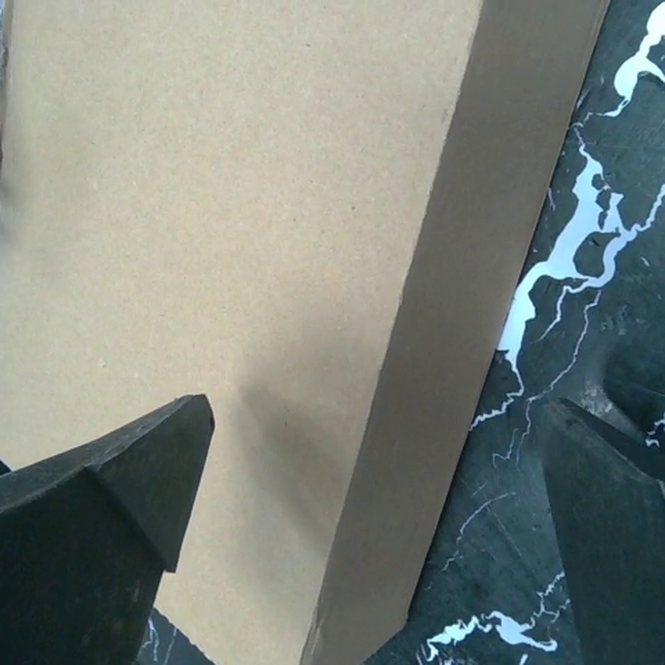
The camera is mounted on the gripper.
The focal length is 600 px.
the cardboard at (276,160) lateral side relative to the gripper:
left
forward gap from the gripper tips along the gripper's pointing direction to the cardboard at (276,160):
2 in
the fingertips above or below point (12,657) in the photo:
above
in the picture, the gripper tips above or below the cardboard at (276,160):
below
